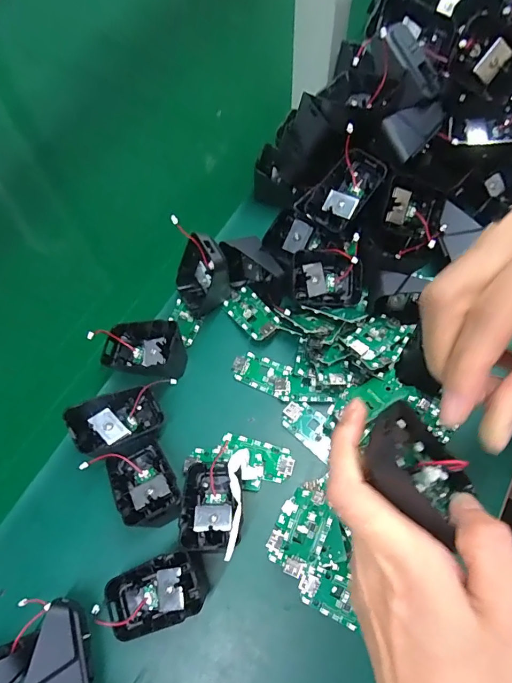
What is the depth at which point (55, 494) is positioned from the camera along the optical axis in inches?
12.73

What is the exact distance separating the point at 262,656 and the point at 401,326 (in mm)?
292

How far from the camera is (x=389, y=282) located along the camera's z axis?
1.229 feet

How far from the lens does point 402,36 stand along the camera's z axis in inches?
15.52

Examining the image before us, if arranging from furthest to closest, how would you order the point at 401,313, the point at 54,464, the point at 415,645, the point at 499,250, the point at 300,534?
the point at 401,313, the point at 54,464, the point at 300,534, the point at 499,250, the point at 415,645

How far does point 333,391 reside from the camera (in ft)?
1.16

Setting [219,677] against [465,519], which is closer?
[465,519]

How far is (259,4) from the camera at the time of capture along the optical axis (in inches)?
35.00

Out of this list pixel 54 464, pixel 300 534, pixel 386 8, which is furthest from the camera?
pixel 386 8

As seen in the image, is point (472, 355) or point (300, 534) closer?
point (472, 355)

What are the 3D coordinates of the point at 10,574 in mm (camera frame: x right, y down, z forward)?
(-184, 178, 290)

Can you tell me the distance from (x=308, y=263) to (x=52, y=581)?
0.33 m

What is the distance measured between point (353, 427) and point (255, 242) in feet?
0.86

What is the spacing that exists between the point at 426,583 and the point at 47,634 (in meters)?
0.25

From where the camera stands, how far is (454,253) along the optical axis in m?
0.40

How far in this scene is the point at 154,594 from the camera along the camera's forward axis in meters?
0.27

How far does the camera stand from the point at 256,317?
0.39 metres

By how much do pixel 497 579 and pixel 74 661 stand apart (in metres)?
0.26

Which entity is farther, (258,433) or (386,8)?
(386,8)

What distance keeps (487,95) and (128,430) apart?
0.44 meters

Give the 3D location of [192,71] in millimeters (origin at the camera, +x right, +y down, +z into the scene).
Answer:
(-87, -374, 695)

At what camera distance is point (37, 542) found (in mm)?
303

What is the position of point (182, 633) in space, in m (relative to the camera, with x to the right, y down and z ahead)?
(-0.054, 0.217, 0.269)
